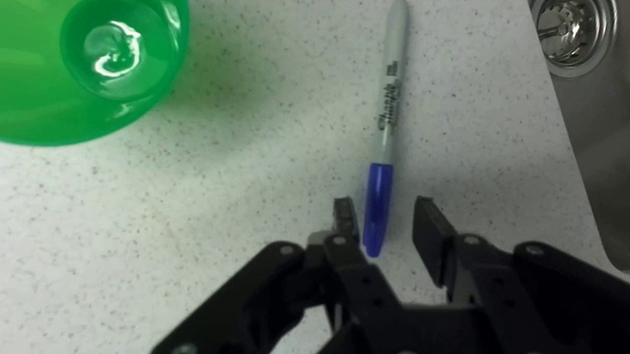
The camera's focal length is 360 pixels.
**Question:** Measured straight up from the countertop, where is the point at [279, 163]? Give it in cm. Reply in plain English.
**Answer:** It's 0.0 centimeters up.

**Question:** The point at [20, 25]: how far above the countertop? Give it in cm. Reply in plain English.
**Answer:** Its height is 1.5 centimeters.

